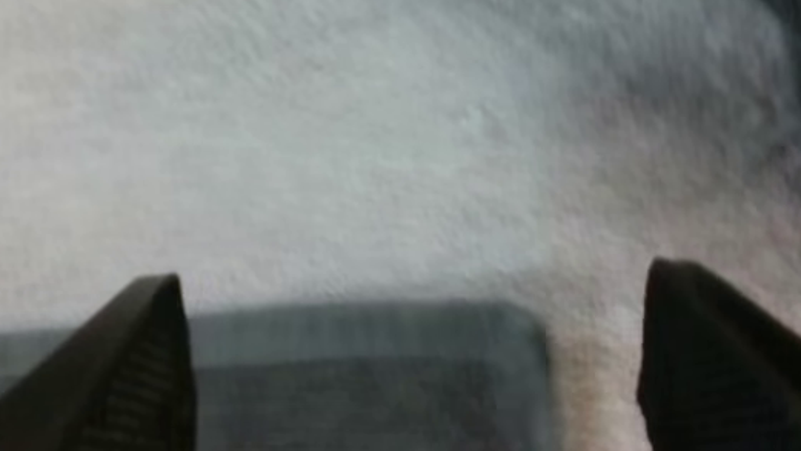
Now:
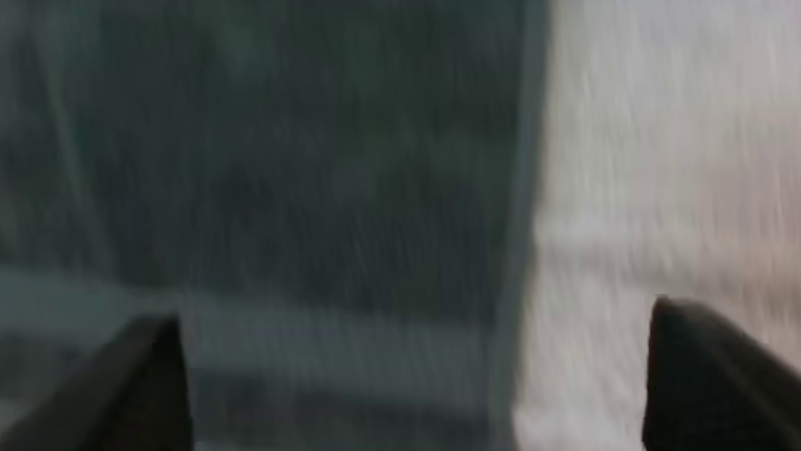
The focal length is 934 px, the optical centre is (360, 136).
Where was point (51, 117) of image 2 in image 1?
out of view
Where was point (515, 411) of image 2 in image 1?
out of view
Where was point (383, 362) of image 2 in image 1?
out of view
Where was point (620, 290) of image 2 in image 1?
out of view
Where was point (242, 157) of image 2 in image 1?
out of view
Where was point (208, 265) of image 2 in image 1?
out of view
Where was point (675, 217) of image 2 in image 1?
out of view
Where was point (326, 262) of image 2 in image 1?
out of view
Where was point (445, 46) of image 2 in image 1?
out of view
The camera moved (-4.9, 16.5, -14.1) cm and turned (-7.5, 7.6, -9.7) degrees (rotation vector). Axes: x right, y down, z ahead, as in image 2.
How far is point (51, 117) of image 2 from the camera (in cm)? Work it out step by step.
Match in image 1: out of view, so can't triangulate
Depth by eye: about 43.1 cm
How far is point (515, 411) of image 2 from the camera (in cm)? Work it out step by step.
Match in image 1: out of view, so can't triangulate
Depth by eye: about 32.6 cm
